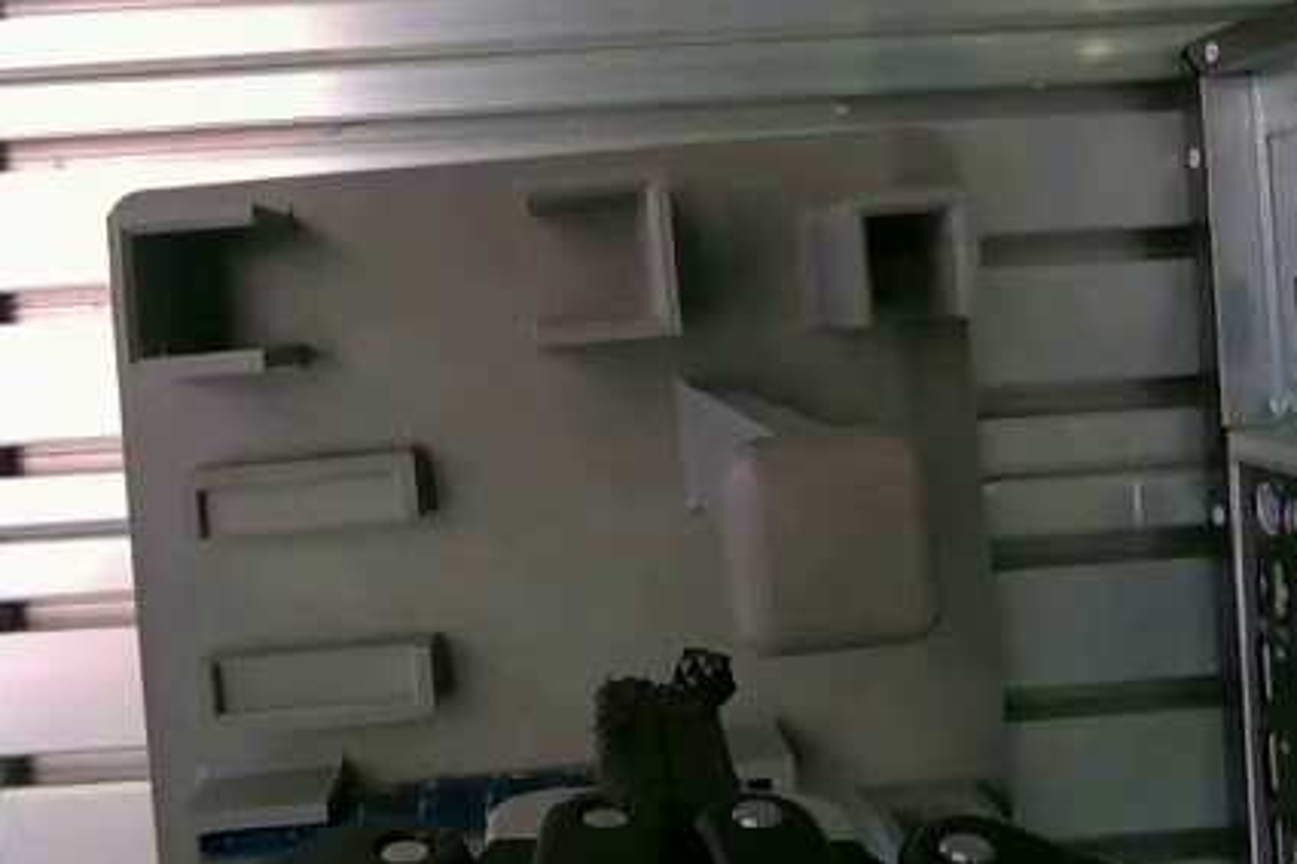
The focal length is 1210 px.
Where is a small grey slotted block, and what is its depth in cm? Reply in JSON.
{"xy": [825, 508], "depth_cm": 16.9}
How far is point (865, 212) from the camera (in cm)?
27.5
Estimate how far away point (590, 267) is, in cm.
30.8
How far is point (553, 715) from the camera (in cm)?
30.4
